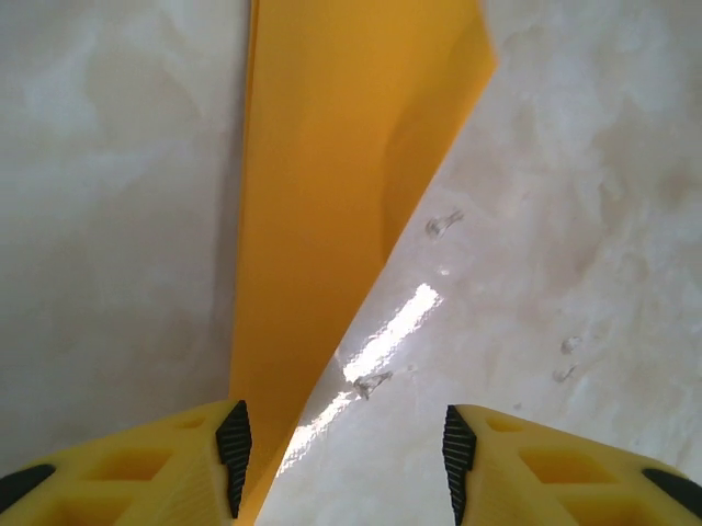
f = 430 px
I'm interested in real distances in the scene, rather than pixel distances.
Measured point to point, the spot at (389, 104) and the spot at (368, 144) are 0.014 meters apart.
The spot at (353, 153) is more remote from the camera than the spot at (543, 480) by 0.050 meters.
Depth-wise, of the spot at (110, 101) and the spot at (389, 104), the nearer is the spot at (110, 101).
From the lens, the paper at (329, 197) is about 0.119 meters away.
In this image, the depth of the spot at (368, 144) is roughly 0.123 meters.
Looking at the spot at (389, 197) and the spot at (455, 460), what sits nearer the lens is the spot at (455, 460).
